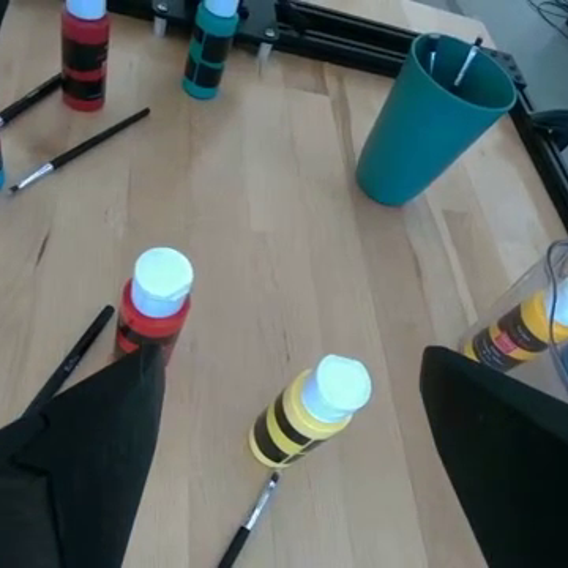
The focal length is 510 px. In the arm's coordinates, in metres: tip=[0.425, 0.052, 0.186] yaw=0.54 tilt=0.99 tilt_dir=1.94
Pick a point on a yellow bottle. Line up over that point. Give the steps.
Yellow bottle: at (316, 412)
Going straight down, the gripper lands at: (172, 527)
Gap right in the picture ≈ 0.052 m
Gap up in the picture ≈ 0.039 m
Picture right, in the arm's axes = (cos(yaw), sin(yaw)) = (cos(0.54), sin(0.54)) = (0.858, 0.514)
Picture up, in the arm's axes = (-sin(yaw), cos(yaw)) = (-0.514, 0.858)
Move = gap right × picture right + gap up × picture up = 0.052 × (0.858, 0.514) + 0.039 × (-0.514, 0.858) = (0.025, 0.060) m
New position = tip + move = (0.425, 0.052) + (0.025, 0.060) = (0.450, 0.112) m
Distance to move = √(0.025² + 0.060²) = 0.065 m
Lined up before moving (within 0.02 m)? 0.065 ≥ 0.02, so no
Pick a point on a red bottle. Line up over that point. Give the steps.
Red bottle: at (155, 308)
Going straight down, the gripper lands at: (172, 527)
Gap right in the picture ≈ -0.027 m
Gap up in the picture ≈ 0.078 m
Picture right, in the arm's axes = (cos(yaw), sin(yaw)) = (cos(0.54), sin(0.54)) = (0.858, 0.514)
Picture up, in the arm's axes = (-sin(yaw), cos(yaw)) = (-0.514, 0.858)
Move = gap right × picture right + gap up × picture up = -0.027 × (0.858, 0.514) + 0.078 × (-0.514, 0.858) = (-0.063, 0.053) m
New position = tip + move = (0.425, 0.052) + (-0.063, 0.053) = (0.362, 0.105) m
Distance to move = √((-0.063)² + 0.053²) = 0.082 m
Lined up before moving (within 0.02 m)? 0.082 ≥ 0.02, so no
